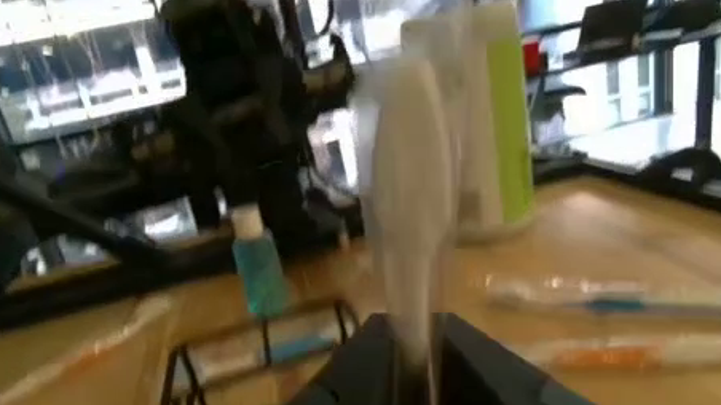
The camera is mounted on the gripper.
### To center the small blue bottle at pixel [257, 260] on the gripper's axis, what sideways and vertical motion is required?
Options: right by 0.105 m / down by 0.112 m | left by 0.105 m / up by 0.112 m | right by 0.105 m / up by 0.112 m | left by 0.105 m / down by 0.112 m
left by 0.105 m / down by 0.112 m

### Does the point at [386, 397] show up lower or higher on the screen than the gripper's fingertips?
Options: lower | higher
lower

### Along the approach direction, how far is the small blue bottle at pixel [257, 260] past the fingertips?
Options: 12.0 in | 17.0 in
12.0 in

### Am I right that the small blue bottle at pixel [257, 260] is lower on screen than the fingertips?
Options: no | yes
no

